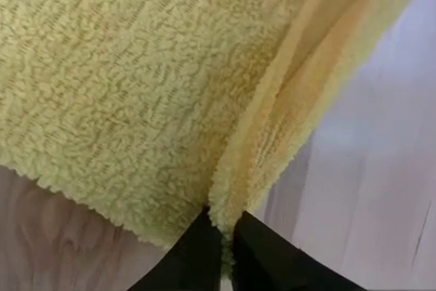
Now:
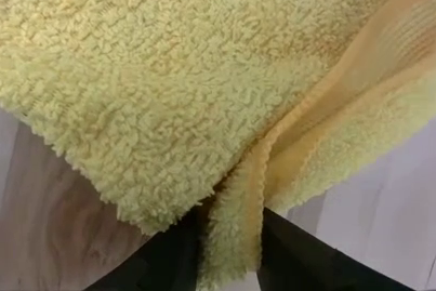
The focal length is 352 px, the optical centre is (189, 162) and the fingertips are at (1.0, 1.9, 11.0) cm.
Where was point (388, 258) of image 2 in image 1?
[372, 244]
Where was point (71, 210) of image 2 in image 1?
[39, 199]
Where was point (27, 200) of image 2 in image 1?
out of view
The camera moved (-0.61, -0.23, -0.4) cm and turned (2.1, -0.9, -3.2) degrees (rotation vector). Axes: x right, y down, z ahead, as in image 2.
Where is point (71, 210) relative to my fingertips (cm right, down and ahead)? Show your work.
Same point in image 1: (39, 199)
Lens distortion: small
With the camera's turn undone = (39, 199) rotated by (-2.1, 0.9, 3.2) degrees = (43, 204)
Disparity in x = 43 − 71 = -28 px
Pixels from centre = 43 − 189 = -146 px
Depth = (focal length × move right − pixels from centre × move ahead) ÷ disparity = (352 × (-0.61) − (-146) × (-0.4)) ÷ (-28) = (-214.72 − 58.4) ÷ (-28) = -273.12 ÷ (-28) = 9.8 cm
Right of the camera = (x − centre x) × depth ÷ focal length = (71 − 189) × 9.8 ÷ 352 = -3.3 cm
Down from the camera = (y − centre y) × depth ÷ focal length = (210 − 162) × 9.8 ÷ 352 = 1.3 cm
Offset = (right, down, depth) − fingertips = (-3.3, 1.3, 9.8) − (1.0, 1.9, 11.0) = (-4.3, -0.6, -1.2) cm
Between the fingers? maybe
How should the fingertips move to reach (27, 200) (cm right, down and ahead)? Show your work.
Same point in image 1: out of view, so can't triangulate
Depth ≈ 9.1 cm
Right of the camera = (x − centre x) × depth ÷ focal length = (27 − 189) × 9.1 ÷ 352 = -4.2 cm
Down from the camera = (y − centre y) × depth ÷ focal length = (200 − 162) × 9.1 ÷ 352 = 1.0 cm
Offset = (right, down, depth) − fingertips = (-4.2, 1.0, 9.1) − (1.0, 1.9, 11.0) = (-5.2, -0.9, -1.9) cm
Between the fingers? no
